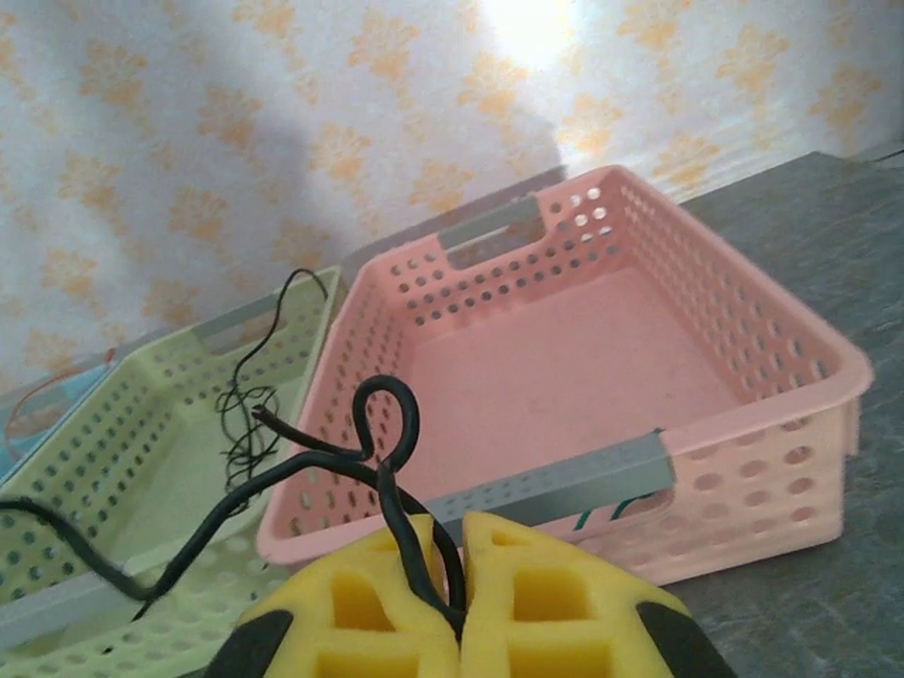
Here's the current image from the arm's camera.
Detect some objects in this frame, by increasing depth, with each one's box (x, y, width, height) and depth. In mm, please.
pink plastic basket: [258, 167, 614, 416], 398 mm
green plastic basket: [0, 267, 345, 411], 432 mm

